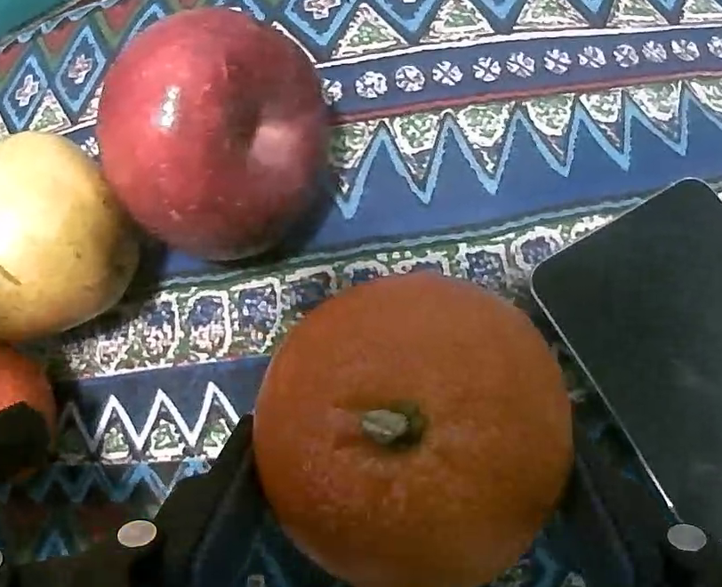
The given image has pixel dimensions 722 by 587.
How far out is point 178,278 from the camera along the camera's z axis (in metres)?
0.178

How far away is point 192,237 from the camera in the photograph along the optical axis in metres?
0.141

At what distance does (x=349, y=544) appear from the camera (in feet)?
0.274

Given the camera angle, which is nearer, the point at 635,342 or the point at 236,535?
the point at 236,535

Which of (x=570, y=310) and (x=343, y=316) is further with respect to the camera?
(x=570, y=310)

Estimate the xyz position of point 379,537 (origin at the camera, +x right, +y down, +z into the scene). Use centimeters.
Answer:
(0.2, 3.9, 8.1)

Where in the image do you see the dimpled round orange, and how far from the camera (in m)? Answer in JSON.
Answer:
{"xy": [413, 432], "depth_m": 0.081}

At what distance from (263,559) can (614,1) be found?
236 mm

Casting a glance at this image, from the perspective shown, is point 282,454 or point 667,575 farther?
point 282,454

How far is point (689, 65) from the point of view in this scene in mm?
172

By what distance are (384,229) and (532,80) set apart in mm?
79

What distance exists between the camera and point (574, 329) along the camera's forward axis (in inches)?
5.63

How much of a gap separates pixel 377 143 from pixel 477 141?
34 millimetres

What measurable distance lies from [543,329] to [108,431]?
14.1 centimetres

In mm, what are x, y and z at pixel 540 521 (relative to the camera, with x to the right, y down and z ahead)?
(31, 40, 86)

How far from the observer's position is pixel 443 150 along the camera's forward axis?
180mm

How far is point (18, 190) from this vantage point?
13.1 cm

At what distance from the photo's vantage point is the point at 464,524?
79 mm
